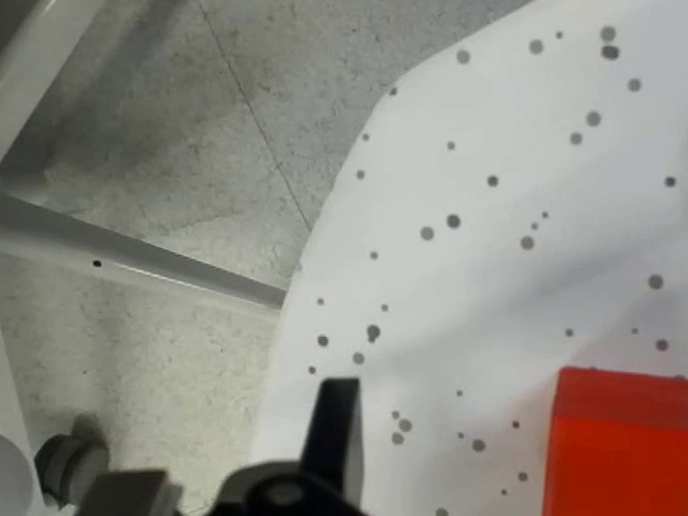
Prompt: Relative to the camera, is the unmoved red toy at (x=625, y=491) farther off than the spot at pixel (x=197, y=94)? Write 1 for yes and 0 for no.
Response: 0

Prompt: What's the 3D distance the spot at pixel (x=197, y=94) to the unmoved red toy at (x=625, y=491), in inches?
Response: Straight line: 27.5 in.

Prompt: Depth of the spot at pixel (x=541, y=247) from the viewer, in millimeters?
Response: I'd estimate 171 mm.

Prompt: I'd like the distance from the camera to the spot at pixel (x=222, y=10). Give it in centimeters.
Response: Depth: 76.9 cm.

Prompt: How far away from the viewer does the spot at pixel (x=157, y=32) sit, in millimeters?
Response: Maybe 794 mm.

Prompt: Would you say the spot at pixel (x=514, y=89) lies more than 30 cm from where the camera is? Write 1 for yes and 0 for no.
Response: 0

